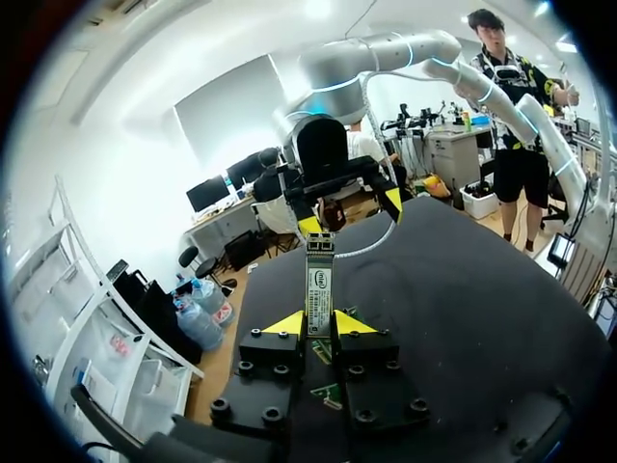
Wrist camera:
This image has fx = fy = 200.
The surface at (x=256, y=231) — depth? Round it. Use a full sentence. The surface at (x=256, y=231) has a depth from the camera of 2.9 m.
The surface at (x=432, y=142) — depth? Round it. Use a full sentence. The surface at (x=432, y=142) has a depth from the camera of 1.6 m.
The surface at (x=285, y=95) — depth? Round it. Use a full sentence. The surface at (x=285, y=95) has a depth from the camera of 2.3 m.
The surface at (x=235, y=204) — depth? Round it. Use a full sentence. The surface at (x=235, y=204) has a depth from the camera of 2.2 m.
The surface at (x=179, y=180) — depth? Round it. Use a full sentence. The surface at (x=179, y=180) has a depth from the camera of 2.4 m.
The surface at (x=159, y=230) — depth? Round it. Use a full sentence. The surface at (x=159, y=230) has a depth from the camera of 1.8 m.
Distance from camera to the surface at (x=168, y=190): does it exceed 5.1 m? no
